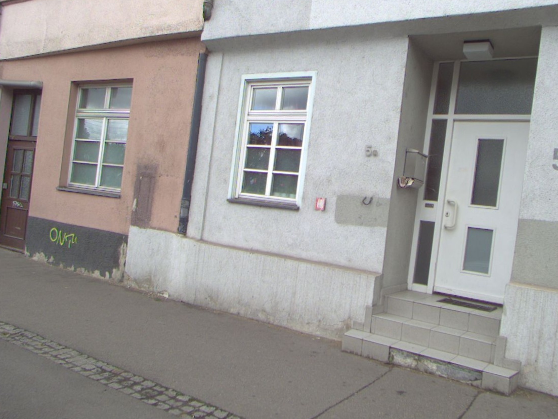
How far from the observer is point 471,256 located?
5.93 m

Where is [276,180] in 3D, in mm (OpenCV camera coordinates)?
(-27, -377, 6761)

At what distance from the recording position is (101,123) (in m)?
8.63

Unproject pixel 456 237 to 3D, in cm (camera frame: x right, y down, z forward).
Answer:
(220, 33, 606)

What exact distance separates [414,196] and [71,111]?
6191 millimetres

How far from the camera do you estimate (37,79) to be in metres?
9.45

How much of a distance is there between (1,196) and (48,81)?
261 centimetres

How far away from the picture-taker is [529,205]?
479 centimetres

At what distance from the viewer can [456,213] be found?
603cm

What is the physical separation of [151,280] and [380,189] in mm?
3759

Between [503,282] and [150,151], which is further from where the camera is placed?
[150,151]

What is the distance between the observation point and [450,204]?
241 inches

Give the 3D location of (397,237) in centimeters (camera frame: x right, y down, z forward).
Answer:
(142, 32, 585)

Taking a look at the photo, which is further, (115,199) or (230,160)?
(115,199)

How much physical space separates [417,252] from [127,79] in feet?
17.3

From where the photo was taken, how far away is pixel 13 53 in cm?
982

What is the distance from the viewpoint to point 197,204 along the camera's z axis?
724 centimetres

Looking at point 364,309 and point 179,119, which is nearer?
point 364,309

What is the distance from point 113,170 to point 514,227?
6223mm

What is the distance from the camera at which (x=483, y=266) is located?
5.83 metres

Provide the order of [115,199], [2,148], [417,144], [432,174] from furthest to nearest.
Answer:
[2,148] > [115,199] > [432,174] > [417,144]

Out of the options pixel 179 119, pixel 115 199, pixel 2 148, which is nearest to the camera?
pixel 179 119

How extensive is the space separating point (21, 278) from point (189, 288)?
8.62ft
